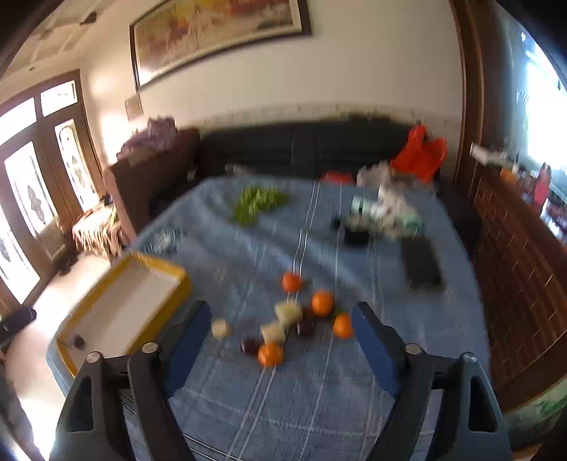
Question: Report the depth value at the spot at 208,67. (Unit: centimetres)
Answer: ~137.0 centimetres.

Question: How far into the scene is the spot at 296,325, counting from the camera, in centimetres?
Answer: ~31.8 centimetres.

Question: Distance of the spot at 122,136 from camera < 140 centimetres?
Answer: No.

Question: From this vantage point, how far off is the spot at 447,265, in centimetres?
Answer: ~35.1 centimetres.

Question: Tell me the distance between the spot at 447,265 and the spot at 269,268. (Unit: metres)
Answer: ~0.375 metres.

